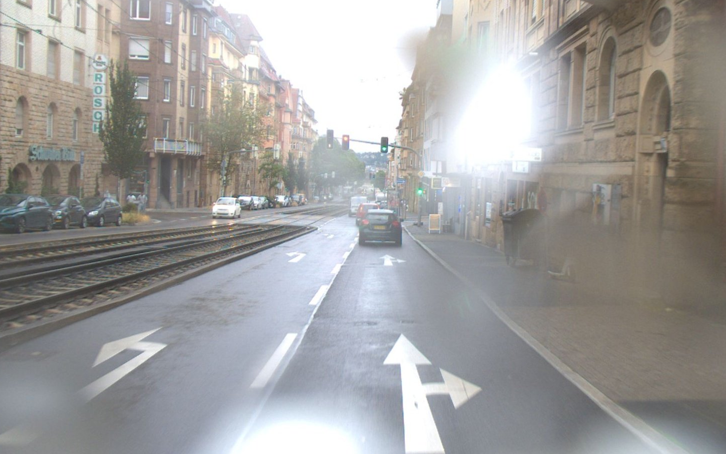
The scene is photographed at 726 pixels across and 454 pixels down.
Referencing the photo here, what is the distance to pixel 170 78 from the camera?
72.2 meters

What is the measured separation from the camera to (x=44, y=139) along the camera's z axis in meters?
44.9

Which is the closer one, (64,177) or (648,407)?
(648,407)

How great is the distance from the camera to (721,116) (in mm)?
11690

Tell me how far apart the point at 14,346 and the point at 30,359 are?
0.61m

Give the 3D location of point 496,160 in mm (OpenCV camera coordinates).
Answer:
(5246, -2461, 31404)

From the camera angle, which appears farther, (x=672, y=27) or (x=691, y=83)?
(x=672, y=27)

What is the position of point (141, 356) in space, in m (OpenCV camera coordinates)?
(-2.17, 1.21, 8.08)

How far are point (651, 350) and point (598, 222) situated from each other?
279 inches

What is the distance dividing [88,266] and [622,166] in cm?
1114

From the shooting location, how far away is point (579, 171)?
58.7 ft

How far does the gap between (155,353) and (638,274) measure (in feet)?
29.6

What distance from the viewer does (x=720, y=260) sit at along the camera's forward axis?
11826mm

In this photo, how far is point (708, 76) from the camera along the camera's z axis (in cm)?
1171

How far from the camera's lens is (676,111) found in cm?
1206

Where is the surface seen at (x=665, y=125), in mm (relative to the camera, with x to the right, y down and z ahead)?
(5189, -1655, 13611)

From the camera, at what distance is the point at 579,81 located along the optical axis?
1902 centimetres

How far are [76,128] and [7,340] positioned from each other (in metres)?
45.1

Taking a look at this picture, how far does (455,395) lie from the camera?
21.9ft

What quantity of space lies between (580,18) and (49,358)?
14279 mm

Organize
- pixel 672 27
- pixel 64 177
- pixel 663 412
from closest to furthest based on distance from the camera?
pixel 663 412, pixel 672 27, pixel 64 177

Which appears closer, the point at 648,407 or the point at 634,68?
the point at 648,407

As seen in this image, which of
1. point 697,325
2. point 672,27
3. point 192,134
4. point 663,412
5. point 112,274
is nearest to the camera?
point 663,412
